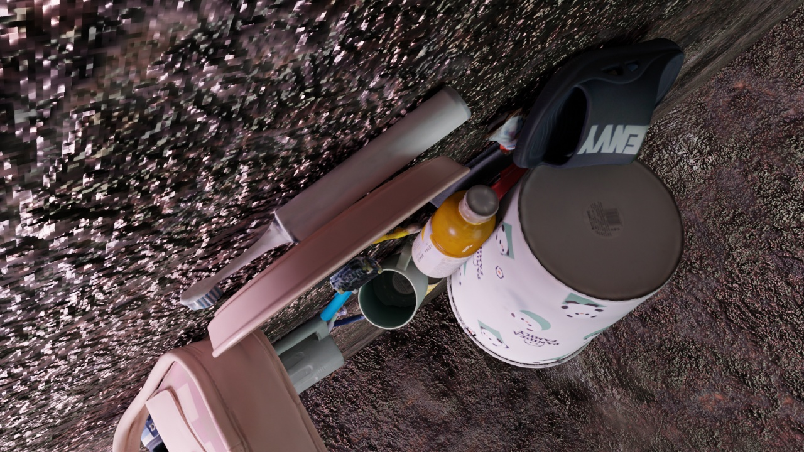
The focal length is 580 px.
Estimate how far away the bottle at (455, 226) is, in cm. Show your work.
Endpoints: (492, 189), (420, 271)
True size ≈ 12.9 cm
Size in pixels = sqrt((492 - 420)^2 + (271 - 189)^2) = 109 px
Depth = focal length * true size / size in pixels = 580 * 12.9 / 109 = 68.6 cm
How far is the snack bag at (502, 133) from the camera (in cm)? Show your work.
Endpoints: (519, 107), (505, 153)
True size ≈ 4.6 cm
Size in pixels = sqrt((519 - 505)^2 + (153 - 107)^2) = 48 px
Depth = focal length * true size / size in pixels = 580 * 4.6 / 48 = 55.6 cm
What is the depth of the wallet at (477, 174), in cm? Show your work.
Endpoints: (497, 144), (435, 207)
True size ≈ 10.2 cm
Size in pixels = sqrt((497 - 435)^2 + (207 - 144)^2) = 88 px
Depth = focal length * true size / size in pixels = 580 * 10.2 / 88 = 67.2 cm
